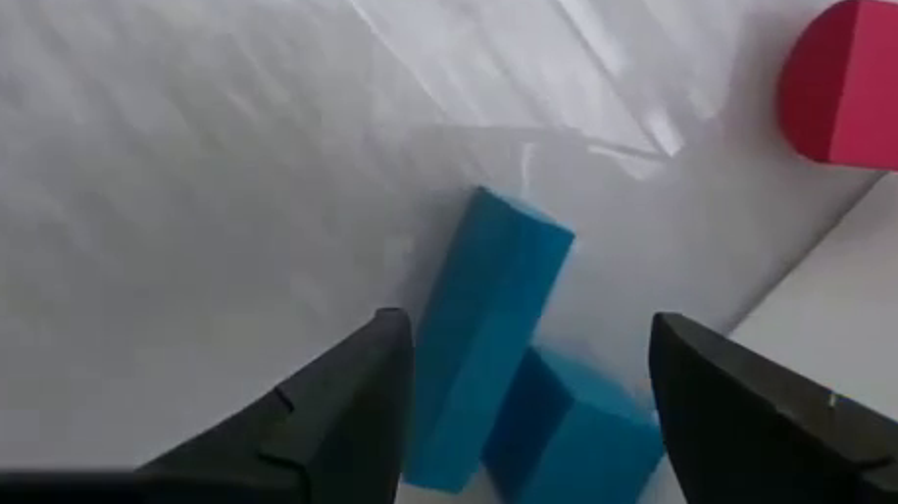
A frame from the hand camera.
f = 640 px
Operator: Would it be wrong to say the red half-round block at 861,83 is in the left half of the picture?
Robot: yes
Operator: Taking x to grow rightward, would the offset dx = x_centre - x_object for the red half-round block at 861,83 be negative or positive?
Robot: negative
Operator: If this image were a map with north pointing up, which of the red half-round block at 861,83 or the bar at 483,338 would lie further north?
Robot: the red half-round block
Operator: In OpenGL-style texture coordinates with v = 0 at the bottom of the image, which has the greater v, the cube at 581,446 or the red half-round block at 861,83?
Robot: the red half-round block
